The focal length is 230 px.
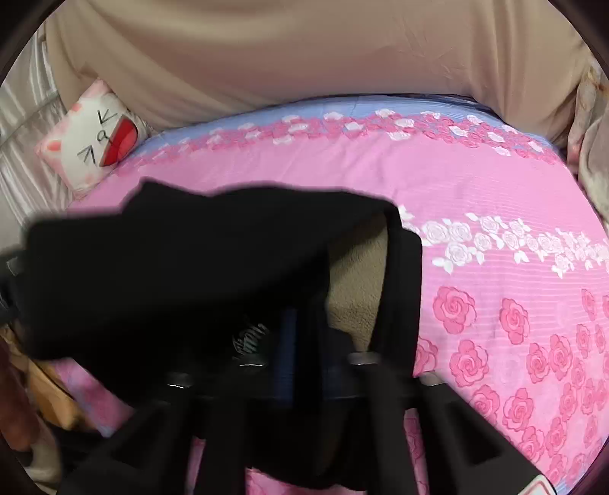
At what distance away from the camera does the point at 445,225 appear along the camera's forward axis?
0.197m

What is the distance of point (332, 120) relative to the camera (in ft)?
1.303

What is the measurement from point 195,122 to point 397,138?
59.4 cm

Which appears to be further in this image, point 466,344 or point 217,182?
point 217,182

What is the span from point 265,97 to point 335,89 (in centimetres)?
17.3

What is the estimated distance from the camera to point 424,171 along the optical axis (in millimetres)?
252

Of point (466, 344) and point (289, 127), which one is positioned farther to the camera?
point (289, 127)

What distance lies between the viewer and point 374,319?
0.120 m

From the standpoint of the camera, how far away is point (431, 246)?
186mm

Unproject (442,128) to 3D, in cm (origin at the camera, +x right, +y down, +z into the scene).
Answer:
(24.4, -22.8, 32.0)

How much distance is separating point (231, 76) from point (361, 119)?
31.6 centimetres

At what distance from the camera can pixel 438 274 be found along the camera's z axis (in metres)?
0.169

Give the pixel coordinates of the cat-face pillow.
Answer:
[95,133]

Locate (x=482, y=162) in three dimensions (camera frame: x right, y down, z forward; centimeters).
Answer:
(25.8, -13.7, 25.1)

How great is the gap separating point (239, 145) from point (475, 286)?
42.8cm

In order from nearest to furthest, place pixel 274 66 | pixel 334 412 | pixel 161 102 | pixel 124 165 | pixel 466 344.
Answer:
pixel 334 412
pixel 466 344
pixel 274 66
pixel 161 102
pixel 124 165

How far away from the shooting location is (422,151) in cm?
28.2

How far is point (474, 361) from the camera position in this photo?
0.395 feet
